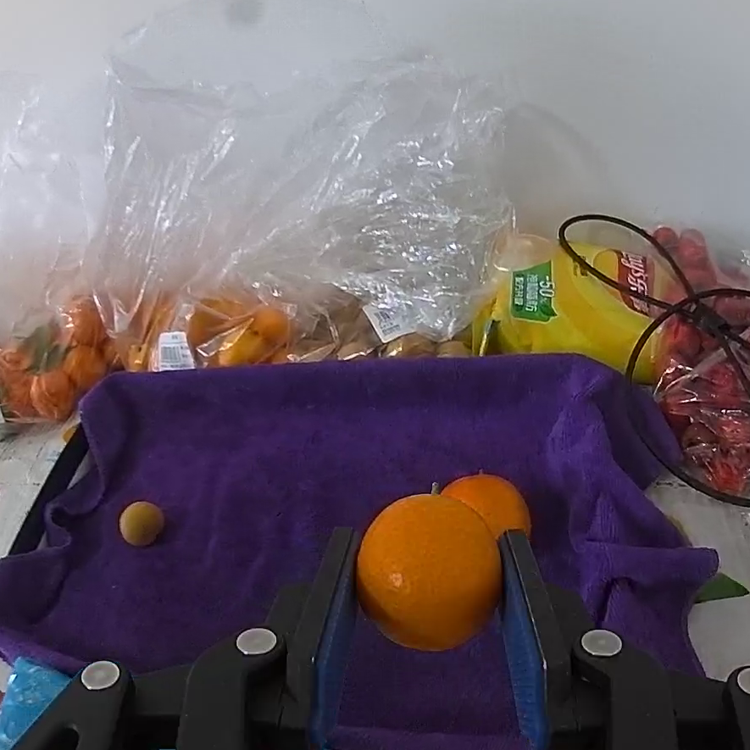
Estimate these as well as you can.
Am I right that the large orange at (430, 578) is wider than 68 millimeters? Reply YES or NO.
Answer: NO
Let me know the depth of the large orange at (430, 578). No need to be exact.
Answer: 9 centimeters
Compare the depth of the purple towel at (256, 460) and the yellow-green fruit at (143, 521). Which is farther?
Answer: the purple towel
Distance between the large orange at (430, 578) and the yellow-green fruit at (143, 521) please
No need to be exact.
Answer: 23 centimeters
